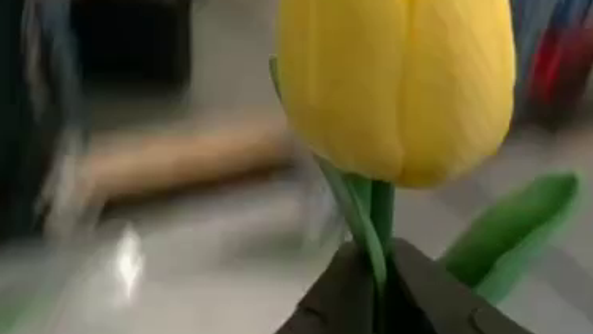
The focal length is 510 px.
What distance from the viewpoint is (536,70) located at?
2.898 m

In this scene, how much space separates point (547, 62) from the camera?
2.837 metres

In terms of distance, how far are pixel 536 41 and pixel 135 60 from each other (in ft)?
7.075

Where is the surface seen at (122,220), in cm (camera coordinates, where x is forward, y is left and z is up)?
(68.4, 22.7, -7.1)

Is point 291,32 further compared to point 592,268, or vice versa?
point 592,268

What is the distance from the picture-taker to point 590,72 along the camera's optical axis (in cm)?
292.4

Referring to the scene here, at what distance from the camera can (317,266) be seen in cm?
64.6

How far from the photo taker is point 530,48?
287.3cm

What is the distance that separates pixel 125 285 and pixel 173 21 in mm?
2138

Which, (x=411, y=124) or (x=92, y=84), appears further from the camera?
(x=92, y=84)

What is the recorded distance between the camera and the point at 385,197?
0.314 feet

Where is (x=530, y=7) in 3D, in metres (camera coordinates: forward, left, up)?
(2.781, -1.271, 0.865)

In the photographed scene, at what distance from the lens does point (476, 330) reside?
0.068 meters

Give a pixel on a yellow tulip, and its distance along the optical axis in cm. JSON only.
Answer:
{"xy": [396, 37], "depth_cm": 8.1}

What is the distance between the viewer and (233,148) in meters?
0.852

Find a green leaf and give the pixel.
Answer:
(511,231)

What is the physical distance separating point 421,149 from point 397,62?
1.5 cm

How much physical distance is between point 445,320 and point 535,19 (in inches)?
122.75

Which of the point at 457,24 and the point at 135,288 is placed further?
the point at 135,288
